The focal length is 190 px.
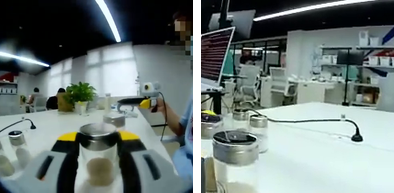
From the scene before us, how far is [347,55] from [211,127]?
406.7cm

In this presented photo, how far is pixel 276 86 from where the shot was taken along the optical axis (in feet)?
13.729

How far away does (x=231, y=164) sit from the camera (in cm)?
19.7

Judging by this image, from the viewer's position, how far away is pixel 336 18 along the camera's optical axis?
5.281 m

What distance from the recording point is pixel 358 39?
17.346ft

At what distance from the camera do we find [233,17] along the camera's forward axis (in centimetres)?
203.2

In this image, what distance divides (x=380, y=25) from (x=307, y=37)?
2.350 metres

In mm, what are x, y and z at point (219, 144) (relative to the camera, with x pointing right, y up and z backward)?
(-84, -54, -196)

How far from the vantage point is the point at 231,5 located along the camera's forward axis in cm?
439.5

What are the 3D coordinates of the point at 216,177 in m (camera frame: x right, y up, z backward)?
(-0.099, -0.100, -0.209)

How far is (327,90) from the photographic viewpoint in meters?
4.232

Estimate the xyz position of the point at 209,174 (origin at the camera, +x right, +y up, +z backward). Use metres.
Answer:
(-0.138, -0.126, -0.268)

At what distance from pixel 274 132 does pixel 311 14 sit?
5.159 metres

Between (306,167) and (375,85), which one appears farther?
(375,85)

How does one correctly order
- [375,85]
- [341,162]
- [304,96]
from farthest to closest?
1. [375,85]
2. [304,96]
3. [341,162]

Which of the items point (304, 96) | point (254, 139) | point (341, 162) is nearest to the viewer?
point (254, 139)

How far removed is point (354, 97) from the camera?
5.300m

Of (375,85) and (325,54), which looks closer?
(375,85)

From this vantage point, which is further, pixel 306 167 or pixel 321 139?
pixel 321 139

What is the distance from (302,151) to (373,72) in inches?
203.27

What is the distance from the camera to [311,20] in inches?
214.73

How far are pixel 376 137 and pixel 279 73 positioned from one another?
377.9 cm

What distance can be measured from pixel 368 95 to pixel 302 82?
7.427 ft
